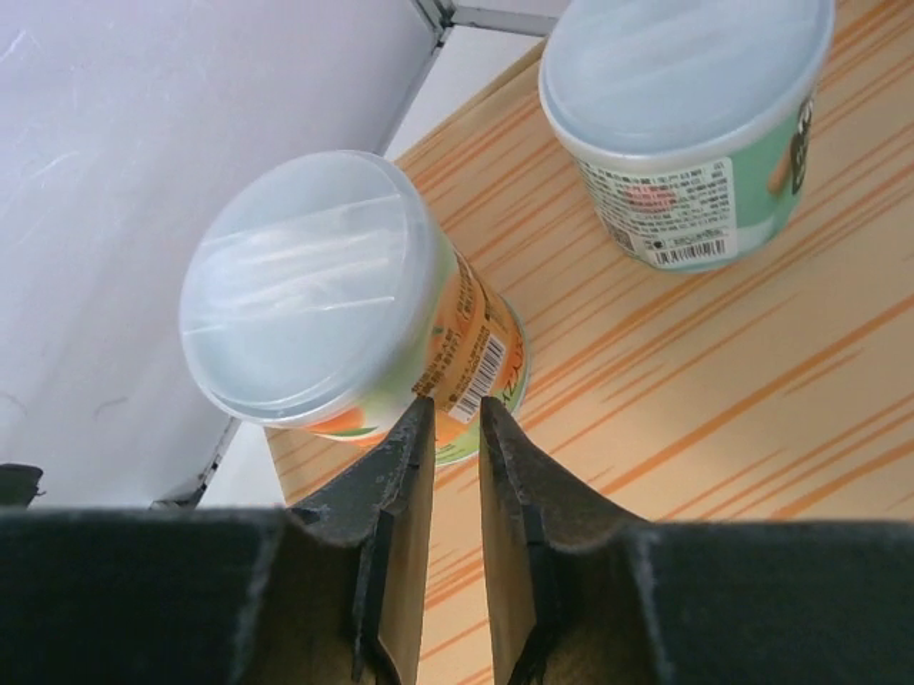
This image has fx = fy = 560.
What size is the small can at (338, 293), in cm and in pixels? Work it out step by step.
Real size ≈ 10.6 cm
Opposite edges: (191, 261), (523, 335)
Size in the image = √((523 − 191)² + (335 − 261)²) = 340 px
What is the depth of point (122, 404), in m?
0.625
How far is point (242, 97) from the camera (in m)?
0.582
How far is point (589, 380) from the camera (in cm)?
18.8
